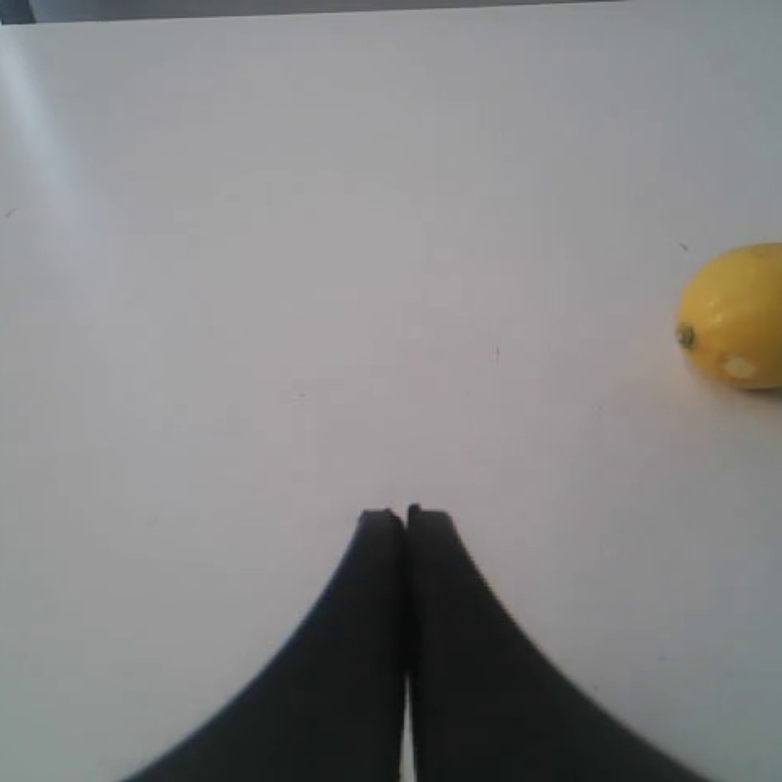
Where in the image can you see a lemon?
(766,315)
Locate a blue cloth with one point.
No blue cloth in view.
